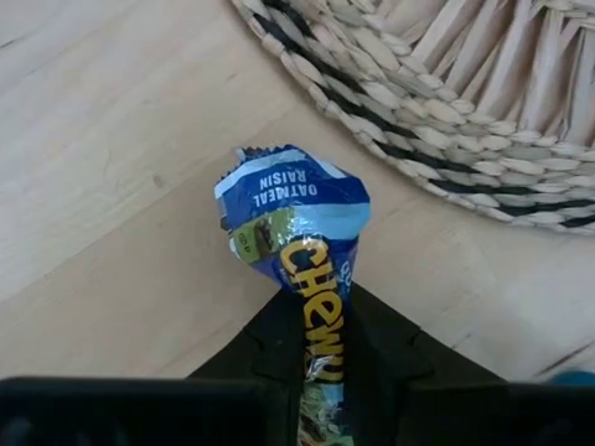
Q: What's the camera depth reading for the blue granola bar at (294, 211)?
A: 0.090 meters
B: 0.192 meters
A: A: 0.090 meters
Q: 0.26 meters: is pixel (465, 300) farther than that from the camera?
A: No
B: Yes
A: A: No
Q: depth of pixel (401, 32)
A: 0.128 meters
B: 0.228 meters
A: A: 0.128 meters
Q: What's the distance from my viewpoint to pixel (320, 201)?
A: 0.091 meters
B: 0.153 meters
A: A: 0.091 meters
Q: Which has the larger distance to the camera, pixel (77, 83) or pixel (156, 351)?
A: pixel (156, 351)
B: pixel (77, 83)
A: A: pixel (156, 351)
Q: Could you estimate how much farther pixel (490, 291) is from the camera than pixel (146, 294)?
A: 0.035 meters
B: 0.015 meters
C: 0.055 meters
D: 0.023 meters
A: A: 0.035 meters
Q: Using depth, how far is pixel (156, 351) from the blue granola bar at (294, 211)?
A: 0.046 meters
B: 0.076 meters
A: B: 0.076 meters
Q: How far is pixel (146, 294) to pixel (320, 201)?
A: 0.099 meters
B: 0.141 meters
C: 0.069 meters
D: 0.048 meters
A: C: 0.069 meters
